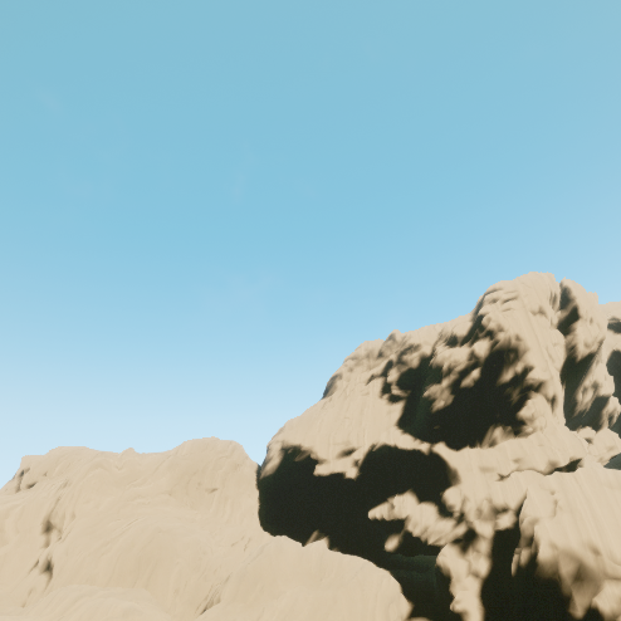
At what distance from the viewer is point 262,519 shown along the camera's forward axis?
4606 cm

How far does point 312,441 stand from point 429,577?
1799 centimetres

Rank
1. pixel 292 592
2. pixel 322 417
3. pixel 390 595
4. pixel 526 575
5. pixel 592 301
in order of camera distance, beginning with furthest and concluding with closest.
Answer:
1. pixel 322 417
2. pixel 592 301
3. pixel 390 595
4. pixel 292 592
5. pixel 526 575

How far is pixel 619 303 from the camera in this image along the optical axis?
6734 cm

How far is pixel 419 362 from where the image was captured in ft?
155

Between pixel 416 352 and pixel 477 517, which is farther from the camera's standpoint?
pixel 416 352

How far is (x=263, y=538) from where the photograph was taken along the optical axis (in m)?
42.2

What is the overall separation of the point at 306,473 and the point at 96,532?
21468mm

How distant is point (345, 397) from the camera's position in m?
53.1

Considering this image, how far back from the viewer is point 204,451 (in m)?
50.4

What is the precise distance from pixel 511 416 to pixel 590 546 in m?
11.8

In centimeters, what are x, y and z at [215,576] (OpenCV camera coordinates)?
(-807, 2301, 3368)

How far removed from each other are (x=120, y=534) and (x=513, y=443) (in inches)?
1291

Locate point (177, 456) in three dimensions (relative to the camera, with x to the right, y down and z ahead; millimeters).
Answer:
(-14956, 16915, 45532)

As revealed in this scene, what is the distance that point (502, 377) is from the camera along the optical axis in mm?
35877

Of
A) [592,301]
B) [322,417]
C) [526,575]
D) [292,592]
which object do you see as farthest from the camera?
[322,417]

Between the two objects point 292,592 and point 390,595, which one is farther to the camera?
point 390,595

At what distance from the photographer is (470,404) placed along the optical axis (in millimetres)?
36929

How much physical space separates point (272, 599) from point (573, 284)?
4168 cm

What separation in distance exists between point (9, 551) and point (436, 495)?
3551cm

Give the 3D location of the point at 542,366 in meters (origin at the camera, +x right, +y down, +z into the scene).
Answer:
(21.08, 5.26, 35.32)

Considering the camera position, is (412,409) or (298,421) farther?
(298,421)

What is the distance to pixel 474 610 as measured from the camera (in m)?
25.9
